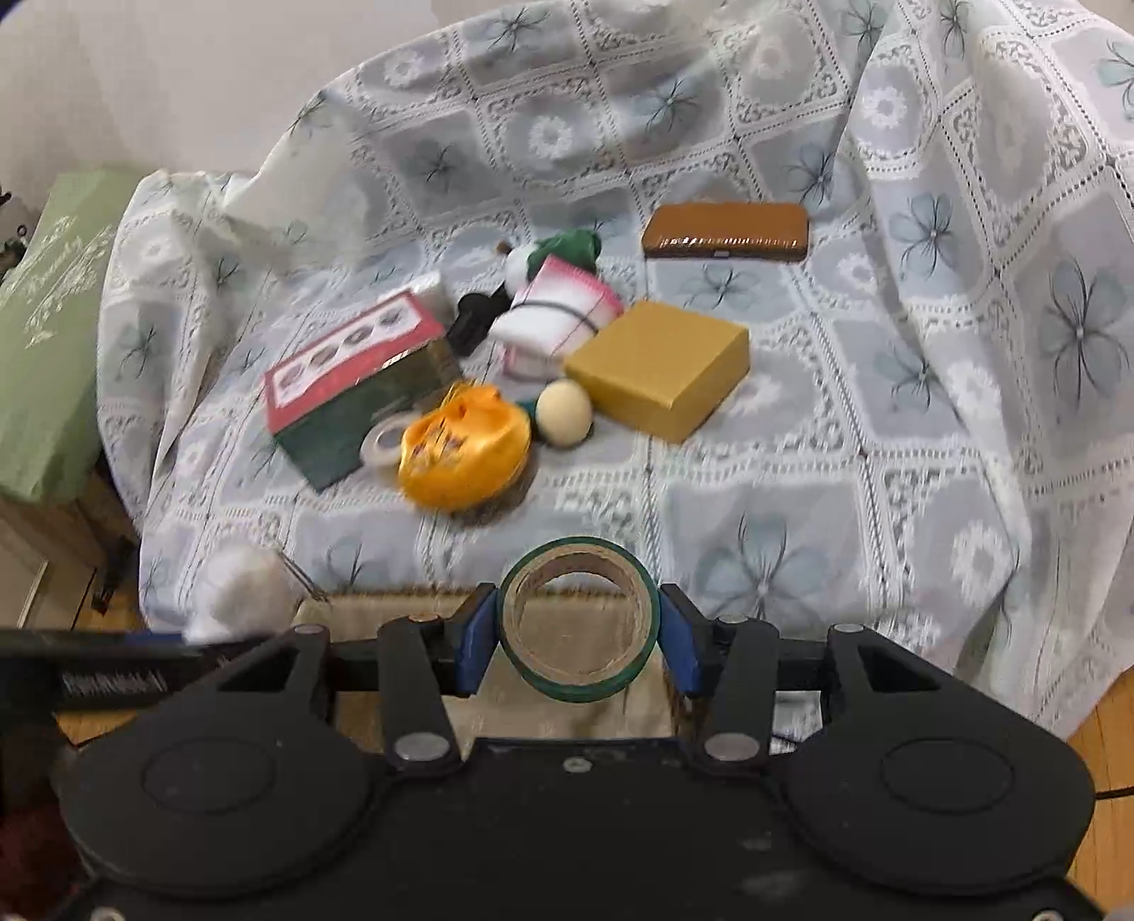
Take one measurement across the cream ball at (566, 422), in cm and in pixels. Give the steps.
Real size ≈ 4.0 cm
Edge pixels: (551, 383), (575, 446)
Size in pixels = √((575 - 551)² + (446 - 383)²) = 67 px
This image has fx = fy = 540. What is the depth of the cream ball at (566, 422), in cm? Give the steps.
Depth = focal length × real size / size in pixels = 540 × 4.0 / 67 = 32.2 cm
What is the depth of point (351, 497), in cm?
33.4
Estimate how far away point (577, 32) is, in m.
0.370
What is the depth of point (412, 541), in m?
0.296
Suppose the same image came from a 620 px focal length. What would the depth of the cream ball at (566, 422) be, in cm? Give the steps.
Depth = focal length × real size / size in pixels = 620 × 4.0 / 67 = 37.0 cm
